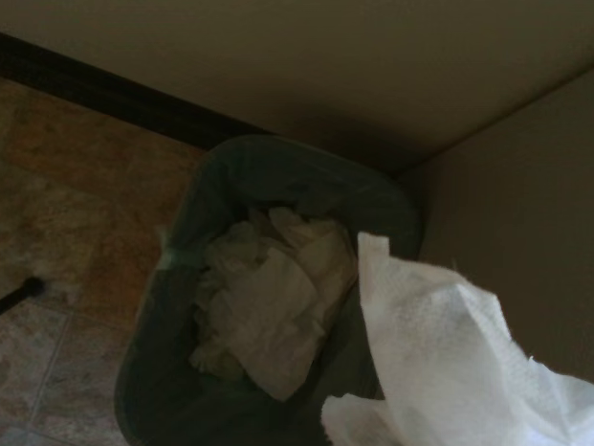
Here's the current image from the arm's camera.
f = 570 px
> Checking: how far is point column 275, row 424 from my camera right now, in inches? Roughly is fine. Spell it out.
thirty-two inches
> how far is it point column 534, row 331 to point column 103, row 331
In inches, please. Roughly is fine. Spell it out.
thirty-four inches
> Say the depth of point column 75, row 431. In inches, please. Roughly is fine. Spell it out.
forty-one inches
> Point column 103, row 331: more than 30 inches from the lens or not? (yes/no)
yes
